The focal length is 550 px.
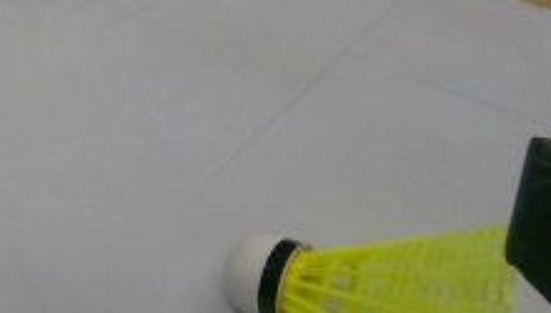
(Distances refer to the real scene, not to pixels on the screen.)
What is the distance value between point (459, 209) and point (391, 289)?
0.320 feet

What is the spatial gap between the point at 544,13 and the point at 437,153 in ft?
0.639

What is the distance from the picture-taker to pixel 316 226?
0.209 m

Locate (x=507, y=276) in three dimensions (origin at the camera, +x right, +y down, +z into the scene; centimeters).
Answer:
(5.0, 2.6, 12.9)

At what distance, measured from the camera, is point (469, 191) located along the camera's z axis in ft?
0.780

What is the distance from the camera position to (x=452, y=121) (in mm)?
275

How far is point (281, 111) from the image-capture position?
26.1cm

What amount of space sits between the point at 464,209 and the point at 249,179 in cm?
8.6

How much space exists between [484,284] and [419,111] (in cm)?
15.7

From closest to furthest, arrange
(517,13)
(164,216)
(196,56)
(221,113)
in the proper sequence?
(164,216) < (221,113) < (196,56) < (517,13)

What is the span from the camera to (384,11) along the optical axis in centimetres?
36.0

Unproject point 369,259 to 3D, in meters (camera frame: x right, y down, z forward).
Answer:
(0.024, 0.027, 0.152)

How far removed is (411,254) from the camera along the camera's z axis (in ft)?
0.478

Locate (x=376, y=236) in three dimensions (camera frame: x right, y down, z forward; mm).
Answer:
(37, 30, 210)

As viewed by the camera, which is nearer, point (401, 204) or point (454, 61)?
point (401, 204)

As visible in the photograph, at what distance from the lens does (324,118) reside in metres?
0.261

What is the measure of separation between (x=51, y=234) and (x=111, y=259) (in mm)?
25

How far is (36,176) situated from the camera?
0.205 metres

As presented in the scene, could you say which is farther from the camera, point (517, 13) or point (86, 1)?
point (517, 13)

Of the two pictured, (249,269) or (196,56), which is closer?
(249,269)

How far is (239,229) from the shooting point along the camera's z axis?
0.662ft

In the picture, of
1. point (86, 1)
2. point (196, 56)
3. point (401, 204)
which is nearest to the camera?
point (401, 204)

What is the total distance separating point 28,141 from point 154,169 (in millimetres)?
56
